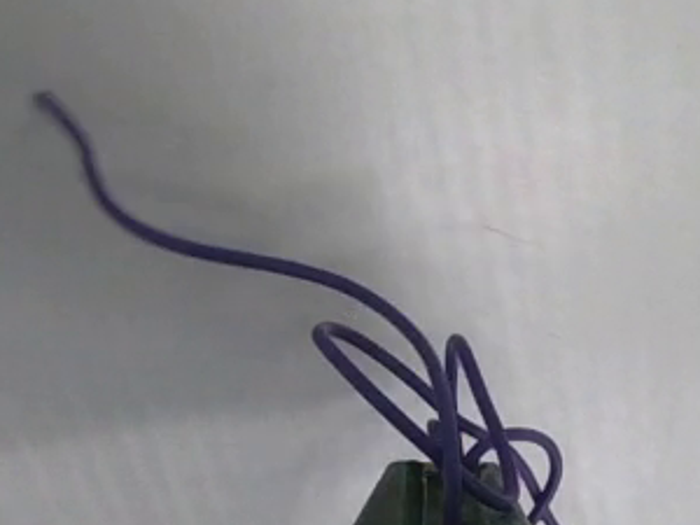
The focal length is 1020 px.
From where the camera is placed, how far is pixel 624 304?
16.2 centimetres

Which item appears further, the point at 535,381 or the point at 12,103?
the point at 535,381

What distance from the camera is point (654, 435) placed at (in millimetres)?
175

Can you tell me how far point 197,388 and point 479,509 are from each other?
5.5 centimetres

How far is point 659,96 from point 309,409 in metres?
0.072

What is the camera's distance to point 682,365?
0.170 metres

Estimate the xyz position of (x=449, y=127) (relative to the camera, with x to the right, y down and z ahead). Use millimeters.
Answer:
(14, -19, 144)

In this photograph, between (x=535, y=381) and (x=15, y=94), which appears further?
(x=535, y=381)

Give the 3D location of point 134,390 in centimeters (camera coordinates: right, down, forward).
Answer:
(-3.2, 1.9, 15.5)

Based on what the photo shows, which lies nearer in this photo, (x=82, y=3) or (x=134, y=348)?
(x=82, y=3)

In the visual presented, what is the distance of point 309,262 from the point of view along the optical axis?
0.150 meters

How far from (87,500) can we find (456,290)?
67 mm

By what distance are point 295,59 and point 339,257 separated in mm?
30

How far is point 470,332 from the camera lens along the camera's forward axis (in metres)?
0.160

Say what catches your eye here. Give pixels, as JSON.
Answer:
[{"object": "thin purple-blue wire", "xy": [397, 316]}]

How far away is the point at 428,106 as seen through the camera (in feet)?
0.468

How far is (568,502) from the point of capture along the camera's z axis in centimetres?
17.9

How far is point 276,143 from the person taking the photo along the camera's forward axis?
0.465 feet
